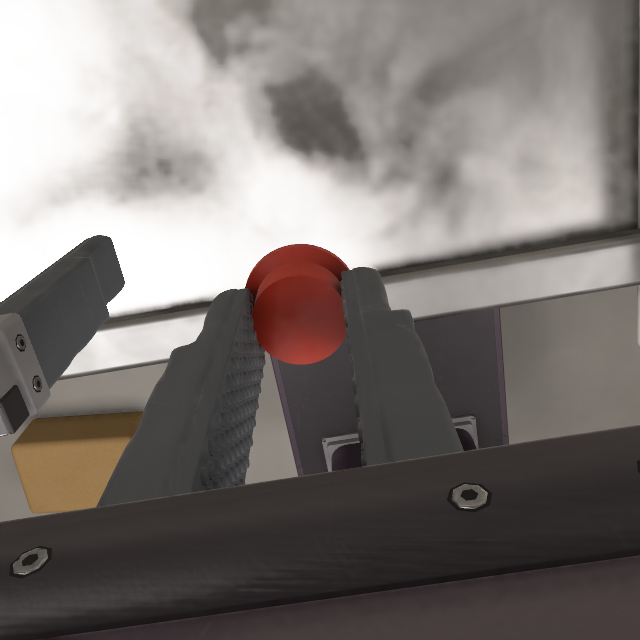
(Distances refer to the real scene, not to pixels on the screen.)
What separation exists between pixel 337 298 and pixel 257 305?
2.3 centimetres

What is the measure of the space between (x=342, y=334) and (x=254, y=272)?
0.109 feet

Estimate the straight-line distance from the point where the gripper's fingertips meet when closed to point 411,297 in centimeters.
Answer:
15.5

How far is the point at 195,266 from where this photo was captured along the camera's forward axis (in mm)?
339

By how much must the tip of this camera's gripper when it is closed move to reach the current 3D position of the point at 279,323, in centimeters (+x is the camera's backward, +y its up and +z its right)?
(0.9, -0.2, -0.6)

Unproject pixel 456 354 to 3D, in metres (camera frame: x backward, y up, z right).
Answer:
(-1.036, -0.059, 0.232)

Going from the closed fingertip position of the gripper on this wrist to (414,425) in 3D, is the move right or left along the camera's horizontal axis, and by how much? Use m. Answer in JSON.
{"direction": "right", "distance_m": 0.021}

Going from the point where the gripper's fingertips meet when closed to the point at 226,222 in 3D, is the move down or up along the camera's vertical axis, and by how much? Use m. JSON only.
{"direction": "up", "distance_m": 0.051}

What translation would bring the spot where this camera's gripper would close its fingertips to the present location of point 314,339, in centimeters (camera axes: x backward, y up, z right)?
(0.7, -0.7, 0.4)

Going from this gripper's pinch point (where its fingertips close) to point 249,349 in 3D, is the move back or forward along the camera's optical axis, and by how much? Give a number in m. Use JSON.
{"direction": "back", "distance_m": 0.023}

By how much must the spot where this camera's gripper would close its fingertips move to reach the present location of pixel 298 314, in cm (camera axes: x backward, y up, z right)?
(1.0, 0.0, -0.1)

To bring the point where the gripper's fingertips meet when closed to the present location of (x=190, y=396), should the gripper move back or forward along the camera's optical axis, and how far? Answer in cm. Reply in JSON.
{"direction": "back", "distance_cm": 6.3}

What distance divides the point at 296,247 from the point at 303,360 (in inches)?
1.34

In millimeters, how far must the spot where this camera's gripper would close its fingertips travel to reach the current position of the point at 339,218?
154

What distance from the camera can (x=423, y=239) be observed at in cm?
33.4

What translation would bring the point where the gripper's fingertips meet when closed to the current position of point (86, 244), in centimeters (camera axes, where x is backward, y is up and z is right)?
(-6.0, 2.9, -8.8)

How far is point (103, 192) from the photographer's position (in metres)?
0.323

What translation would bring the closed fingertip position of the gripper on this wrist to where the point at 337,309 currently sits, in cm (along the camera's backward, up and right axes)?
(1.0, 0.2, 1.0)

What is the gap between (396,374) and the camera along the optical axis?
11.6 cm

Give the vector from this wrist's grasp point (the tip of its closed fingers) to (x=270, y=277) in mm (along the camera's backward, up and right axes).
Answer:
(7, 11, -9)
